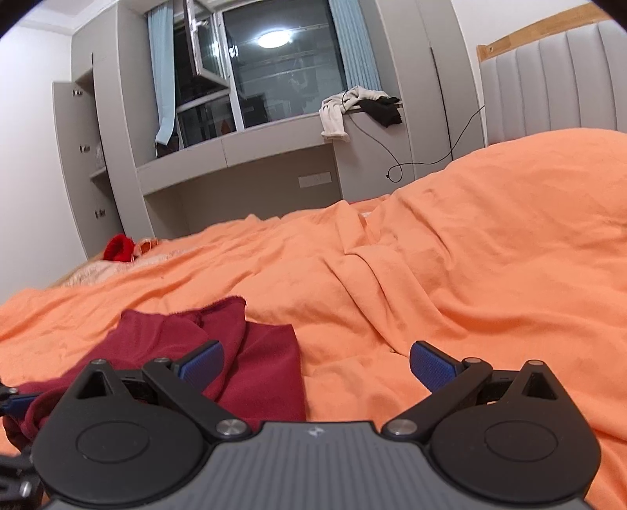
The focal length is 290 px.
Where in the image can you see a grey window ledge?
(274, 139)

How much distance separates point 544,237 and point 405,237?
0.186 m

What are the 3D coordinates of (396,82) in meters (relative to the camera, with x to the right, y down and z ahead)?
(0.487, -1.189, 1.462)

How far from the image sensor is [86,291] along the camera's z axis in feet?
1.855

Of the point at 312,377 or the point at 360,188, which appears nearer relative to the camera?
the point at 312,377

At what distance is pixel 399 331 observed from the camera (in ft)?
0.918

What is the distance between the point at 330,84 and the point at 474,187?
2.440 m

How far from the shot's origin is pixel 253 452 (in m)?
0.049

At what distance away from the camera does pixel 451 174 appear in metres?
0.435

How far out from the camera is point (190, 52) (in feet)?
4.759

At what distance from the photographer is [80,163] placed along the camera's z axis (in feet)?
5.338

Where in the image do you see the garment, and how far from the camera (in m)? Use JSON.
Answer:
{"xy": [251, 353], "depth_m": 0.266}

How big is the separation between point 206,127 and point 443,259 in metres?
2.630

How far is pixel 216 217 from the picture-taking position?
2351 mm

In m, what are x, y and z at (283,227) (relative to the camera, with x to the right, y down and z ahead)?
(-0.075, -0.104, 0.625)

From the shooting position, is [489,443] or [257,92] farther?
[257,92]

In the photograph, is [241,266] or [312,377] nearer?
[312,377]

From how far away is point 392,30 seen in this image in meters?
1.298

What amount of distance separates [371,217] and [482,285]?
35.7 centimetres
